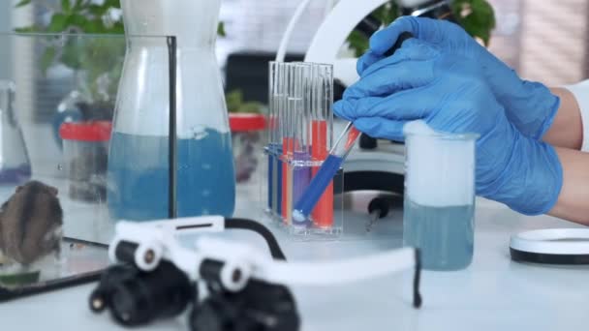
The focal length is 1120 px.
[request] Tell me the distance from the camera to the blue latex glove at <454, 112>. Answer in m. Round it.
[reply] 0.96 meters.
[request] Identify the one closer to the camera: the black lens at <151, 295> or the glassware at <440, 196>.
[reply] The black lens.
[request] Compute the depth of the test tube at <301, 133> in camera coordinates. Answer in m. Round it.
[reply] 1.03 meters.
[request] Pixel <120, 105> is how far from the camera in m? Round it.
[reply] 1.00 meters.
[request] Find the real distance, not the image one, between the glassware at <440, 196> and the test tube at <301, 133>. Answer in m. Round it.
[reply] 0.17 meters.
[request] Please tell me the depth of pixel <122, 207> as seen from the camera. Answer in m. Round it.
[reply] 0.96 meters.
[request] How far off is pixel <196, 70> from whoever took this picture in m? Round it.
[reply] 1.02 meters.
[request] depth from camera for pixel <48, 149>
Answer in m. Round it.
[reply] 0.98 meters.
